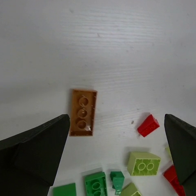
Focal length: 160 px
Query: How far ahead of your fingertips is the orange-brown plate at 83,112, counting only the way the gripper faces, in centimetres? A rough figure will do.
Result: 4 centimetres
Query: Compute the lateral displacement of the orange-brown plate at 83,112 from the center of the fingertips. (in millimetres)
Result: Left 46 millimetres
